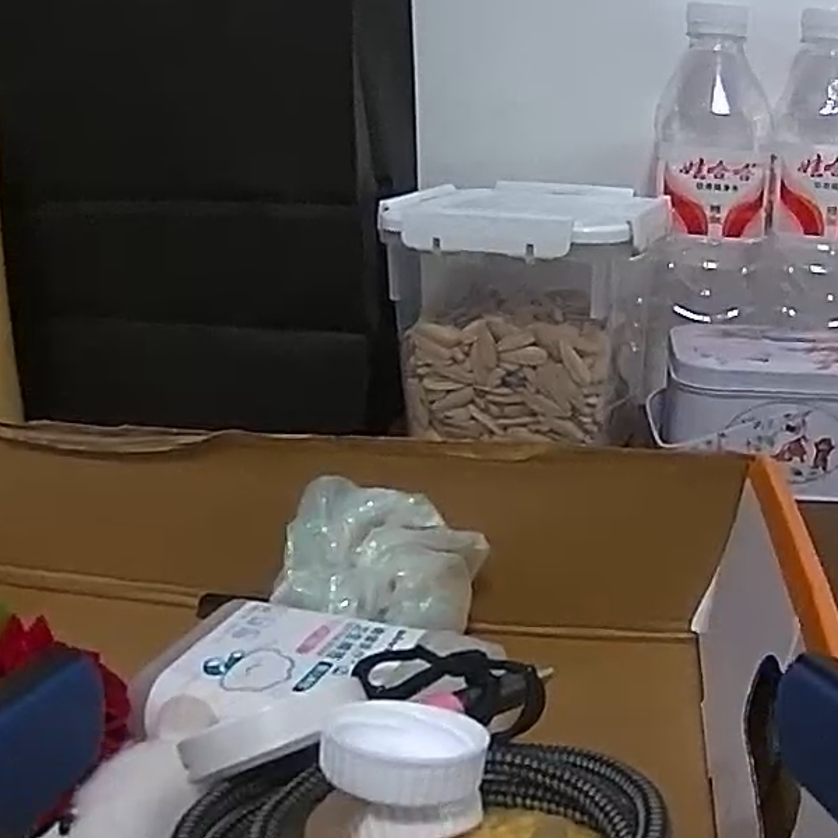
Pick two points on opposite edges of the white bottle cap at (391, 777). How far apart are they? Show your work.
Actual size ≈ 2.8 cm
Edges: (324, 777), (482, 777)
Size in the image = 482 - 324 = 158 px
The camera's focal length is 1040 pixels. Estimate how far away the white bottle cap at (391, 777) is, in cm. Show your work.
Depth = focal length * actual size / size in the image = 1040 * 2.8 / 158 = 18.4 cm
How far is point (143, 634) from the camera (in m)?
0.353
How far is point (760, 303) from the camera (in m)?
0.519
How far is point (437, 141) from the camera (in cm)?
58.1
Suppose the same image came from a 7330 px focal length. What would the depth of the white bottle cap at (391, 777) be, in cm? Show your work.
Depth = focal length * actual size / size in the image = 7330 * 2.8 / 158 = 129.9 cm
